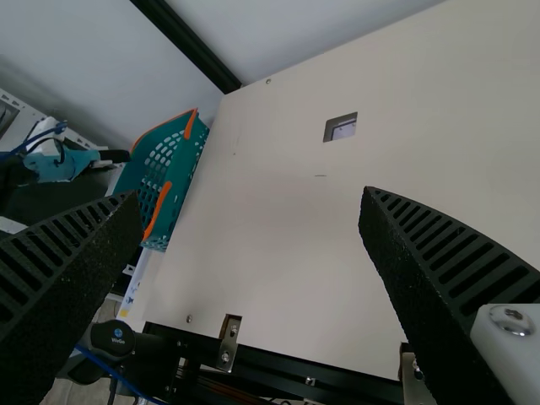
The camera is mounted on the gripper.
estimated depth of the point at x=216, y=236: 65.2 cm
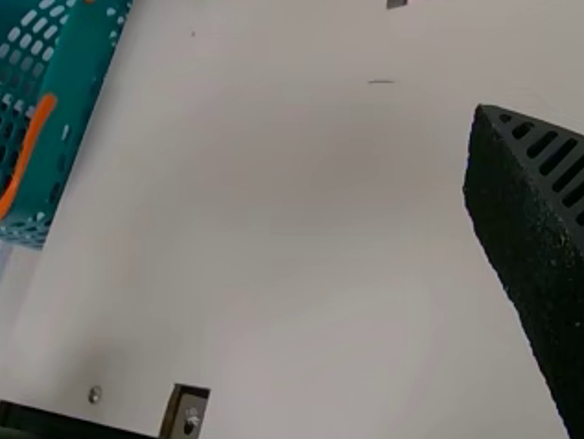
estimated depth of the point at x=194, y=203: 62.6 cm
